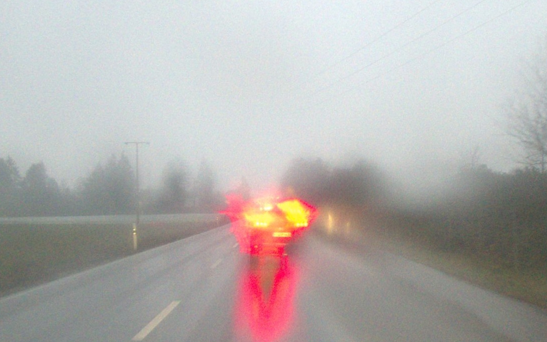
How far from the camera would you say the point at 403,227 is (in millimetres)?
47700

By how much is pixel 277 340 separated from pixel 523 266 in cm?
826

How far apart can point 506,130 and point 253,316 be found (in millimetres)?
11508

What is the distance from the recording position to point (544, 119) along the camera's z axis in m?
28.2

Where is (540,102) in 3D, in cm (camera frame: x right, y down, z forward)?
(902, -223, 2717)

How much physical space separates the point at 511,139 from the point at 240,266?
37.7 feet

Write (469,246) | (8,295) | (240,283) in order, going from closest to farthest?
1. (8,295)
2. (240,283)
3. (469,246)

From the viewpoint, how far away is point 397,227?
1878 inches

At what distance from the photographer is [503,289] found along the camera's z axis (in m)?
18.6

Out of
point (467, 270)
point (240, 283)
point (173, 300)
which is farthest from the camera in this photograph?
point (467, 270)

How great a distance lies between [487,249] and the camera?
29.6m

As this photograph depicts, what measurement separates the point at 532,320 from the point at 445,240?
21235 millimetres

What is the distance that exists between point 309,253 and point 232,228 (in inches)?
84.9

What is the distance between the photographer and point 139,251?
1349 inches

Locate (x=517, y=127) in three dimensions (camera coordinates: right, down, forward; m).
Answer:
(8.20, -1.40, 26.97)

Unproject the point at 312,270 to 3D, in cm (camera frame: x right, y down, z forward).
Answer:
(104, 253, 2132)

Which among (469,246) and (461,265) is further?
(469,246)

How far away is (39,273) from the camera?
20960 millimetres

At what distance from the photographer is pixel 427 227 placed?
37980 mm

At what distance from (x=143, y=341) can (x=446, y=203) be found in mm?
35348

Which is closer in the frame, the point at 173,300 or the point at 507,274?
the point at 173,300

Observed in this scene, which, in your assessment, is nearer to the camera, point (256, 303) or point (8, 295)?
point (8, 295)

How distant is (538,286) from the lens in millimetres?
18479
